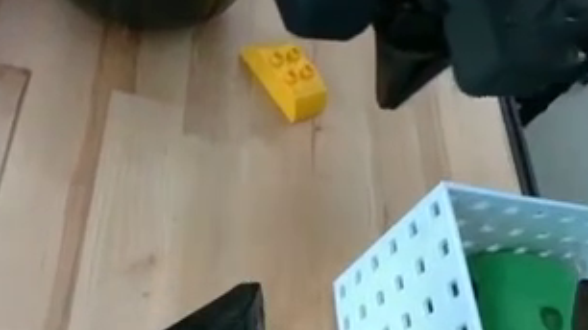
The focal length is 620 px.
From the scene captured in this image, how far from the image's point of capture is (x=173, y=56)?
426 millimetres

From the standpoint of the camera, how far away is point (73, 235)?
13.12 inches

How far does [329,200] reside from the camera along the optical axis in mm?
410

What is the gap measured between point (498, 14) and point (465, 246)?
0.127 m

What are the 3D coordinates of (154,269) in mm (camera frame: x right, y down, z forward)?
(-73, 56, 339)

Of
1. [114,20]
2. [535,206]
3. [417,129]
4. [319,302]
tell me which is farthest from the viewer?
[417,129]

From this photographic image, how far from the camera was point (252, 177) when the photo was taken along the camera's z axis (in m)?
0.397

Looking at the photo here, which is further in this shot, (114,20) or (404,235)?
(114,20)

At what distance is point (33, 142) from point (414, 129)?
266 millimetres

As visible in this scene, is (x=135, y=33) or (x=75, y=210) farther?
(x=135, y=33)

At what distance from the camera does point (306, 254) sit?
1.249ft

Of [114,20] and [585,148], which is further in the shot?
[585,148]

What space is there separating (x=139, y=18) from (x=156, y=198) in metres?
0.122

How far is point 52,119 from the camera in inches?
14.42

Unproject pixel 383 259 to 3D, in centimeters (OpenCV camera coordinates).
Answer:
(5.0, 5.3, 34.1)

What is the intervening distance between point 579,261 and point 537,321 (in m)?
0.082

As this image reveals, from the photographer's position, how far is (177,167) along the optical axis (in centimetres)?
38.0

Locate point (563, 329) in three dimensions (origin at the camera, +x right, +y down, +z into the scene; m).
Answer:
(0.141, 0.086, 0.307)

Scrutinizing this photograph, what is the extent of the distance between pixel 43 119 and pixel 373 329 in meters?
0.216

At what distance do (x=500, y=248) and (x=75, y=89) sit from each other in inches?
10.34

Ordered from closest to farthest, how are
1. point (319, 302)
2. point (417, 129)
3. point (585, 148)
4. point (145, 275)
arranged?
point (145, 275)
point (319, 302)
point (417, 129)
point (585, 148)

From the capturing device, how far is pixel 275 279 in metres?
0.363

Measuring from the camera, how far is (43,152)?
353mm
